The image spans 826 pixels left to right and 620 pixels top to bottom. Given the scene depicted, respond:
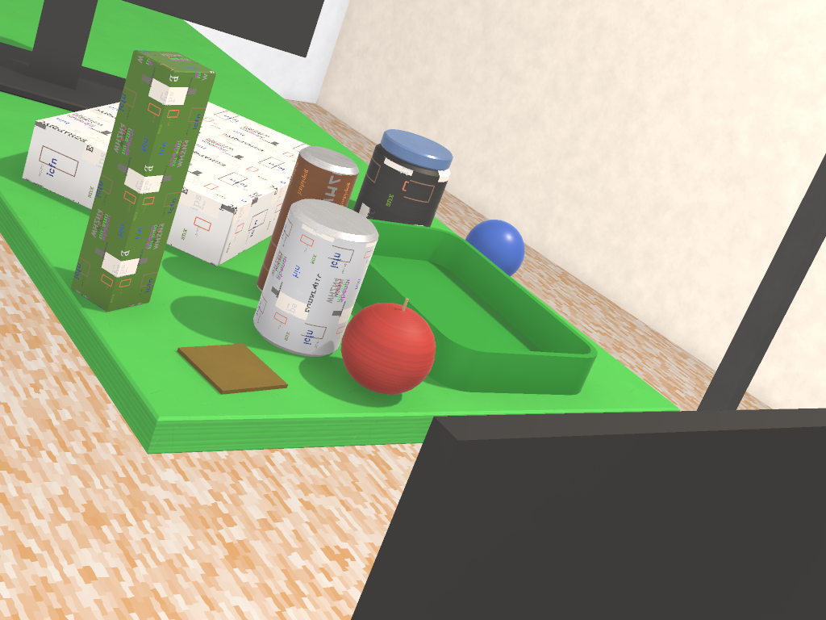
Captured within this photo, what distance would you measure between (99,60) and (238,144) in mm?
433

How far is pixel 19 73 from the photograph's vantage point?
132.2 cm

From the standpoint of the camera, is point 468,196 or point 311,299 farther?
point 468,196

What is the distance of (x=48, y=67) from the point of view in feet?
4.335

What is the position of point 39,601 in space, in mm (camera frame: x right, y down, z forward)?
(-578, 450, 1801)

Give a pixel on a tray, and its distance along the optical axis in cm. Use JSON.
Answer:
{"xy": [475, 315], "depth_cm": 114.9}

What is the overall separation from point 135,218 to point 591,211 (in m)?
3.550

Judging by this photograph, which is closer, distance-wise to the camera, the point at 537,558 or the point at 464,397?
the point at 537,558

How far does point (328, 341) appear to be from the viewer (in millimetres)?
937

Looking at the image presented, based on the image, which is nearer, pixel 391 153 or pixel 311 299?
pixel 311 299

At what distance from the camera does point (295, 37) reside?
138.6 centimetres

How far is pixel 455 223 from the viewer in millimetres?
4434

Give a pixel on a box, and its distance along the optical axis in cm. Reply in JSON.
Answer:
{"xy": [142, 178], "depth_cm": 84.6}

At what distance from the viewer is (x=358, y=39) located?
518.7 centimetres

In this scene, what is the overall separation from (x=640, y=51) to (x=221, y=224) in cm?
336.3

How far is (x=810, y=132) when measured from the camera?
368.3cm

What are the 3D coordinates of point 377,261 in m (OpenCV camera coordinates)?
(-0.037, -0.050, 1.192)

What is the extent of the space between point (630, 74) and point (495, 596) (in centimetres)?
376.3

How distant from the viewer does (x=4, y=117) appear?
120.0 centimetres
